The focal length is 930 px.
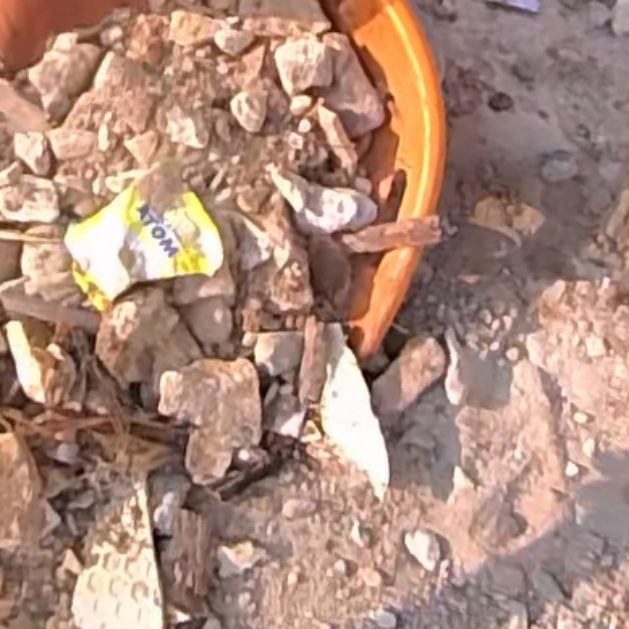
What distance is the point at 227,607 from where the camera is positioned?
771 millimetres

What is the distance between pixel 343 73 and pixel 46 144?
25.4cm

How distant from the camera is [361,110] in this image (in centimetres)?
78.2

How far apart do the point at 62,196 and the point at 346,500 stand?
34.7cm

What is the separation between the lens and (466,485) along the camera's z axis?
2.672 ft

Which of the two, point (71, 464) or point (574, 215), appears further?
point (574, 215)

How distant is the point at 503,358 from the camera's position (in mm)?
835

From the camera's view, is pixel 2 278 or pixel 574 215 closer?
pixel 2 278

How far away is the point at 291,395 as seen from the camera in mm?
775

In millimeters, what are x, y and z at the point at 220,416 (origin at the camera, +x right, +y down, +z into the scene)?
(-75, 81, 751)

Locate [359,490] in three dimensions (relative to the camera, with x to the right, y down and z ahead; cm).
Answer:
(3.8, 14.8, 80.8)

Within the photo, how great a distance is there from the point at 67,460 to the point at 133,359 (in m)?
0.10

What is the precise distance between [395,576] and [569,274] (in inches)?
12.09

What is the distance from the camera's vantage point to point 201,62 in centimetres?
77.7

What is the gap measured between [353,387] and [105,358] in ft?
0.66

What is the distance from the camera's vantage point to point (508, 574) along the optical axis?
802 mm

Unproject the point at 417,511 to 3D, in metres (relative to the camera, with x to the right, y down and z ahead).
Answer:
(0.087, 0.165, 0.810)

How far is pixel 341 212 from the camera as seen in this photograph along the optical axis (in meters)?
0.76

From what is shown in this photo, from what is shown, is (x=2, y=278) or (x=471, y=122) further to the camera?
(x=471, y=122)

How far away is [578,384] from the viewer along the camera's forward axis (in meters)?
0.84

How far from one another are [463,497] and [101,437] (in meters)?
0.31
